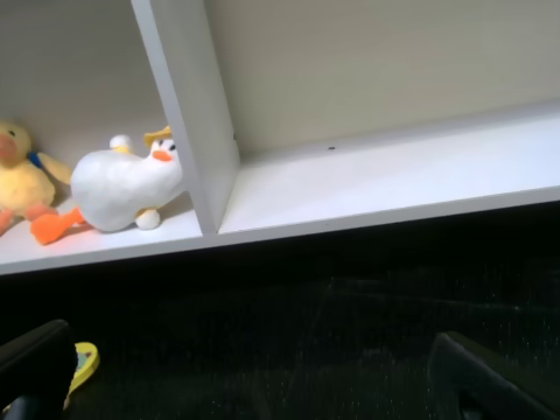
Compute the lateral displacement of the yellow duck at (16, 176) from the center of the fingertips. In cm, please. Leave out the unit. Positive means right.
-27.5
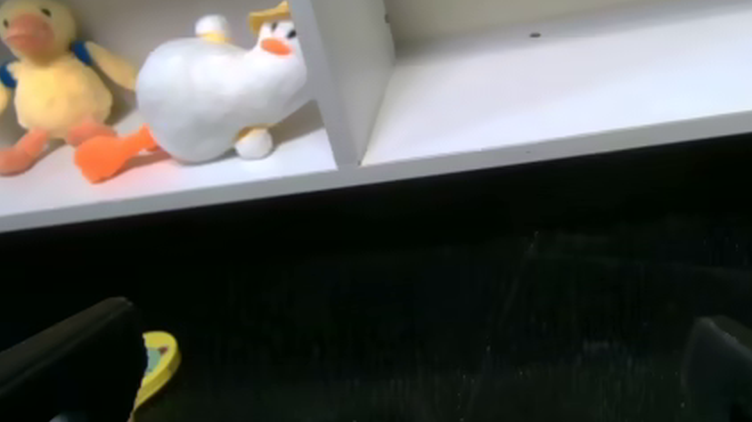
Compute the lateral displacement of the yellow duck plush at (50, 82) from the center of the fingertips. In cm, please. Leave out the unit. Count right as positive.
-27.6
